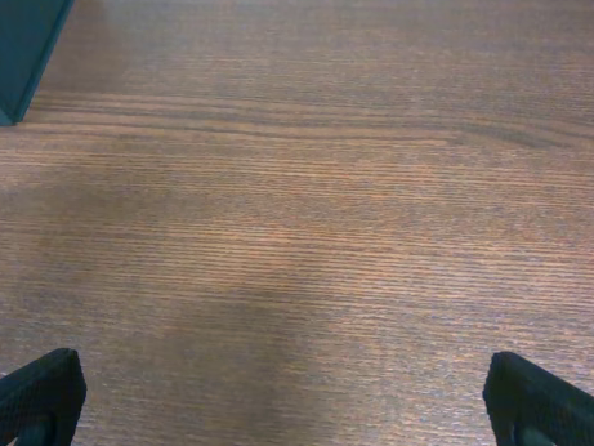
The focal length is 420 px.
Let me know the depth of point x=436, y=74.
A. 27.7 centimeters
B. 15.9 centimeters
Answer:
A
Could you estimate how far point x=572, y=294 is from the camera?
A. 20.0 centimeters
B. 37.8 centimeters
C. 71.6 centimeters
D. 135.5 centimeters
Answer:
A
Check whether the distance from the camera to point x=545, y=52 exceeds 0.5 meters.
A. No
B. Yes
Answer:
A
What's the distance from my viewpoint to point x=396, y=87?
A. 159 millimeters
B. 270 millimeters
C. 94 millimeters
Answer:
B
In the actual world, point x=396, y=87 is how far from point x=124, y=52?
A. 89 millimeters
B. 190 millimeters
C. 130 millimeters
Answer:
B
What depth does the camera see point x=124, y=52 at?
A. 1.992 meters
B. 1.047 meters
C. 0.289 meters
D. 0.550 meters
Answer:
C
